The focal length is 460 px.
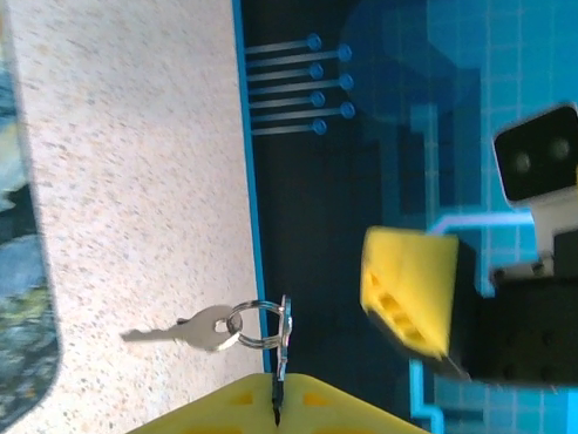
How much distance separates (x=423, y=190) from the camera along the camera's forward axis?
614 millimetres

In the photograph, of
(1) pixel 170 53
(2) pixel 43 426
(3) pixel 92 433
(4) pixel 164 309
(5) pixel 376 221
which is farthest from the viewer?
(5) pixel 376 221

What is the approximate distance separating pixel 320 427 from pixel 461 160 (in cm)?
58.3

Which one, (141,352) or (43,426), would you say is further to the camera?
(141,352)

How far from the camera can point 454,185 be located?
605 mm

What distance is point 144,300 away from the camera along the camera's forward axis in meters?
0.329

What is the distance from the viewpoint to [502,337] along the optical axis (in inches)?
8.21

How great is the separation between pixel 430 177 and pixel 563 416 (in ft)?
1.219

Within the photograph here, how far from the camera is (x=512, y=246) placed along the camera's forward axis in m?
0.601

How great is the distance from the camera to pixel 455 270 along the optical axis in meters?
0.220

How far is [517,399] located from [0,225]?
2.258 feet

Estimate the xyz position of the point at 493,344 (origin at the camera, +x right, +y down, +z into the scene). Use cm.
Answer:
(9.4, 5.9, 21.0)

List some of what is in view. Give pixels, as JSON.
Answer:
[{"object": "key", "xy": [184, 331]}]

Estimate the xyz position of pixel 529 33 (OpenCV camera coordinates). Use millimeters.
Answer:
(289, -221, 564)

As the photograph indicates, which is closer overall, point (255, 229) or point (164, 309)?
point (164, 309)

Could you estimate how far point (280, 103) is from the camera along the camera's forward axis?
634 millimetres

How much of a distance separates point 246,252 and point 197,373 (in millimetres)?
194

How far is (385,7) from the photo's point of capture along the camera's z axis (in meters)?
0.591
